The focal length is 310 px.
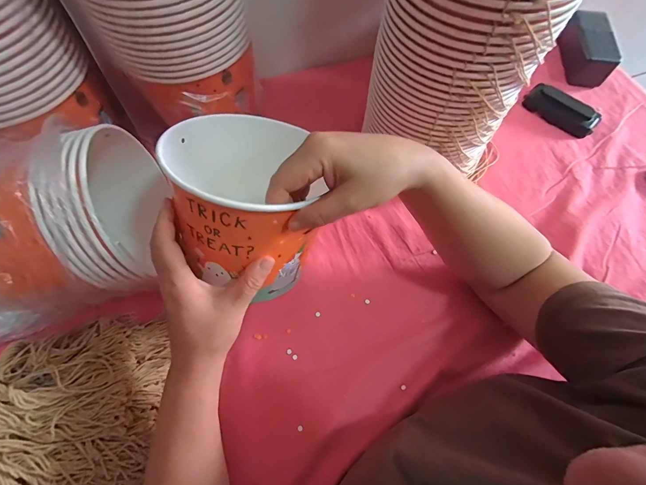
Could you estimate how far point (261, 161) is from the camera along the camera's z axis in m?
0.333

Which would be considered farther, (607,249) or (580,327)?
(607,249)

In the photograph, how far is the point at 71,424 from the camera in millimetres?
285

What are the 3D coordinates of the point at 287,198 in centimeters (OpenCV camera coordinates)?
(-2.6, -3.3, 23.1)

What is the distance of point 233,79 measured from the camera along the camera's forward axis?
0.388 meters

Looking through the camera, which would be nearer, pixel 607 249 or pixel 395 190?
pixel 395 190

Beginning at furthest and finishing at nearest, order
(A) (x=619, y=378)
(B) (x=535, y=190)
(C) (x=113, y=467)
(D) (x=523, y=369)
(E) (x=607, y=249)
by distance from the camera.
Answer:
(B) (x=535, y=190)
(E) (x=607, y=249)
(D) (x=523, y=369)
(C) (x=113, y=467)
(A) (x=619, y=378)

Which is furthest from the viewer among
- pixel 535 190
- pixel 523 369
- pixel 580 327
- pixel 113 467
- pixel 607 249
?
pixel 535 190

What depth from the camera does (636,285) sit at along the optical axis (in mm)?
390

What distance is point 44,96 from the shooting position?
33.1cm

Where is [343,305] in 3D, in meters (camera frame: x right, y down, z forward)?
(0.024, 0.075, 0.378)

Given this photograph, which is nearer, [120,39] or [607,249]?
[120,39]

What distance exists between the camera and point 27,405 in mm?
278

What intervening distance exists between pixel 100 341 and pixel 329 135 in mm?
326

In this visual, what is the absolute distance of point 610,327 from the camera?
243mm

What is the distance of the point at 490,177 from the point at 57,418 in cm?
57.4

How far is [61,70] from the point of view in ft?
1.092

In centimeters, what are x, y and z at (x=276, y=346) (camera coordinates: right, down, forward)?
(-5.4, 11.8, 36.0)

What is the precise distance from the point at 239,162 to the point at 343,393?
0.269 metres

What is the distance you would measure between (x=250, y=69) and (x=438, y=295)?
37.5 centimetres

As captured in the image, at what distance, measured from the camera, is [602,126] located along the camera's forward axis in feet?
1.632

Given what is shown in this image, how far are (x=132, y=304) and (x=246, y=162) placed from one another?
23.6 centimetres

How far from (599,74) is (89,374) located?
839mm
